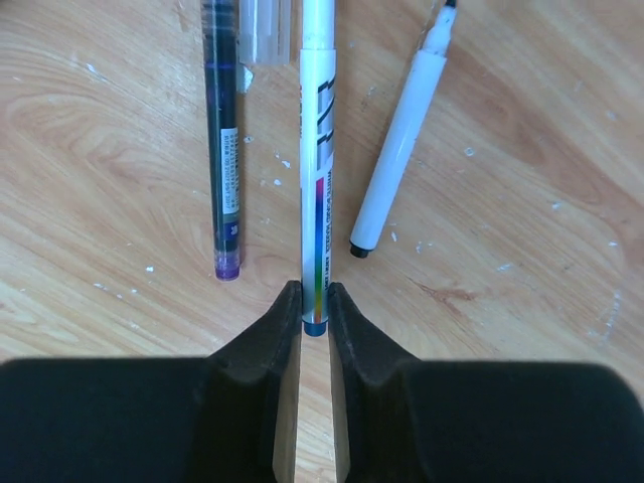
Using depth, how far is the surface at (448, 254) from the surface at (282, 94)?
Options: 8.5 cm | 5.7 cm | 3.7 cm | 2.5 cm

8.5 cm

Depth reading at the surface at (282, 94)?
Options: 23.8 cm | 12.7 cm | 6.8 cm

12.7 cm

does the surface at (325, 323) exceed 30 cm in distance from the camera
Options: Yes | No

No

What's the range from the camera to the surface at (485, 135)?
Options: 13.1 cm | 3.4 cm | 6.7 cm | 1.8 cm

13.1 cm

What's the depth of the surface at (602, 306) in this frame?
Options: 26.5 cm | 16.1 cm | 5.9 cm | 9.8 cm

16.1 cm

